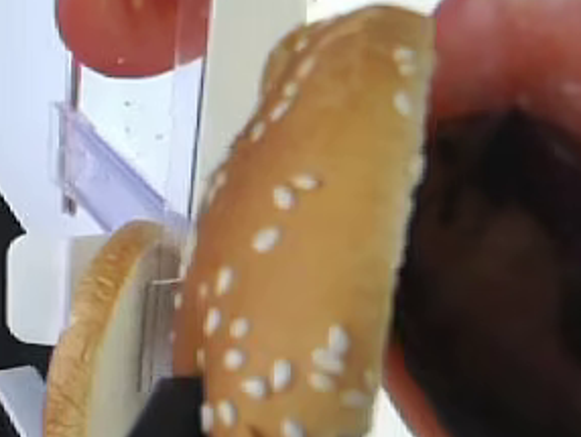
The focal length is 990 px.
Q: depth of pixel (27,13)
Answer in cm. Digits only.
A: 48.8
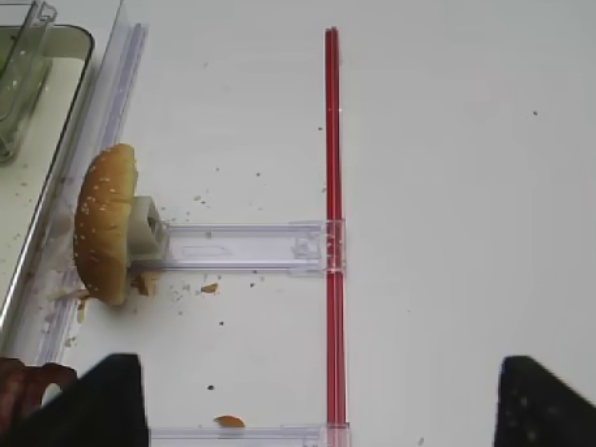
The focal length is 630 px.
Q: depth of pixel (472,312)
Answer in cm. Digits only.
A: 38.0
